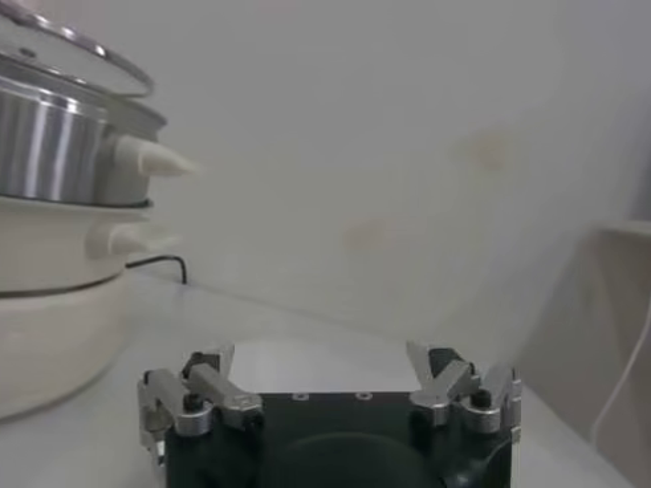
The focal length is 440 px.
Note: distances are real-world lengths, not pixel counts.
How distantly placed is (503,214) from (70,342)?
0.631m

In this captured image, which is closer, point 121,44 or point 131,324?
point 131,324

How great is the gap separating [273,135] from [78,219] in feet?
1.499

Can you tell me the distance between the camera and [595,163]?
2.300 feet

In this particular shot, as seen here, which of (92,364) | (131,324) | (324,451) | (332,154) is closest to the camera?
(324,451)

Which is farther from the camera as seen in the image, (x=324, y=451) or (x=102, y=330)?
(x=102, y=330)

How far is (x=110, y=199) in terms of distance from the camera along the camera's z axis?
0.956 feet

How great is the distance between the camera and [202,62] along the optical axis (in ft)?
2.216

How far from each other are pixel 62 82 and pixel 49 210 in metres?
0.075

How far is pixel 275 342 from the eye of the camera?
0.520 metres

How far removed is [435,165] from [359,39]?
0.226 meters

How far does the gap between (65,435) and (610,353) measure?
0.788m

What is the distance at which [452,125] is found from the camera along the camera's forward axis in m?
0.693

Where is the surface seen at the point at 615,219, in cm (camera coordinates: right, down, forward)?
(45.7, -3.8, 70.9)

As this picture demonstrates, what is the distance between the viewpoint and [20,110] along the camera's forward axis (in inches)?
9.11

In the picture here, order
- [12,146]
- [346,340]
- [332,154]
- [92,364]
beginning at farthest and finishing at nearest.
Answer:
[332,154] > [346,340] > [92,364] > [12,146]

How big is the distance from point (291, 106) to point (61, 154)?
1.553 ft

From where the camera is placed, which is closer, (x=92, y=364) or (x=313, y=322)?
(x=92, y=364)

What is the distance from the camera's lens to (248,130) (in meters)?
0.689

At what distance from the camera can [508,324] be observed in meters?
0.729

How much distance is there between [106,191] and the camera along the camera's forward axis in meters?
0.286

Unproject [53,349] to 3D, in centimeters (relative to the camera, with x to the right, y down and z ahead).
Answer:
(-17.8, 6.9, 27.4)

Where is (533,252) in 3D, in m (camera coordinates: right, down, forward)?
(0.332, 0.014, 0.716)
